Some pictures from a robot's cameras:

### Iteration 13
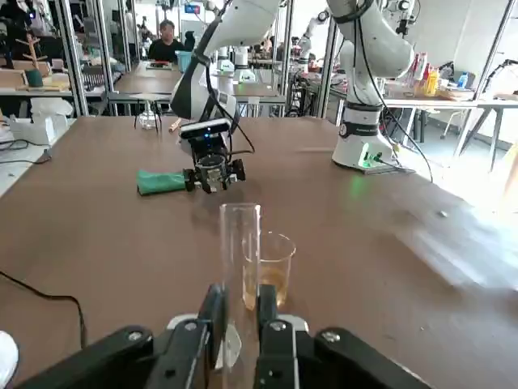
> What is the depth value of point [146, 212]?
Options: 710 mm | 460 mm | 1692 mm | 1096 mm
710 mm

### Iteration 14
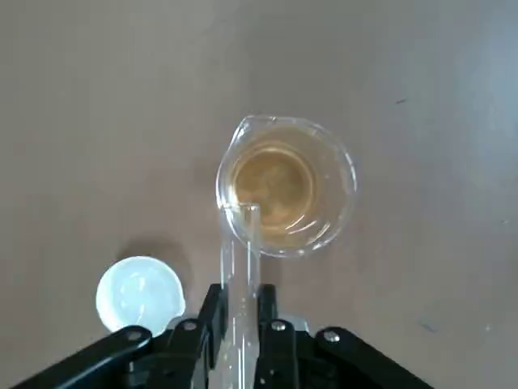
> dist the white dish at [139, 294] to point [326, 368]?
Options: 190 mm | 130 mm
190 mm
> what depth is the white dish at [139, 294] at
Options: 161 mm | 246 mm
246 mm
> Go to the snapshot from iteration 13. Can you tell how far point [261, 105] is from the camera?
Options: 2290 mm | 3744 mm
2290 mm
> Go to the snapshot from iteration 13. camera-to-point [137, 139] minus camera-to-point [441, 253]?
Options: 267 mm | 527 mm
527 mm
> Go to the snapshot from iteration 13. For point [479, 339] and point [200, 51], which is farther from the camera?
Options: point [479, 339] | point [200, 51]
point [200, 51]
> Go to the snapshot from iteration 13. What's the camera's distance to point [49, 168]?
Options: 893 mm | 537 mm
893 mm
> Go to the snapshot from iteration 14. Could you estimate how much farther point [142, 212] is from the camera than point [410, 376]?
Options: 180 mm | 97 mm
180 mm
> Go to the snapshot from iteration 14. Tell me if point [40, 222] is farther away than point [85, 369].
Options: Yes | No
Yes
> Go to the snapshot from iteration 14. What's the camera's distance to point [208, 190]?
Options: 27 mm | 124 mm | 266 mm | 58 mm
266 mm
